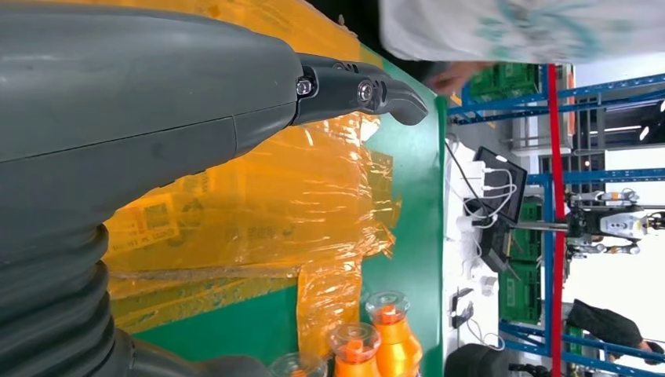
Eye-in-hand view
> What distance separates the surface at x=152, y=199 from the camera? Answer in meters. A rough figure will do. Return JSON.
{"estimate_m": 0.24}
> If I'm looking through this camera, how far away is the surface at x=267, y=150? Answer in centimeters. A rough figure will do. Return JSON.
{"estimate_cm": 33}
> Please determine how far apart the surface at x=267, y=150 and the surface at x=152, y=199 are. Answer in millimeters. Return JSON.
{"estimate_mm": 116}
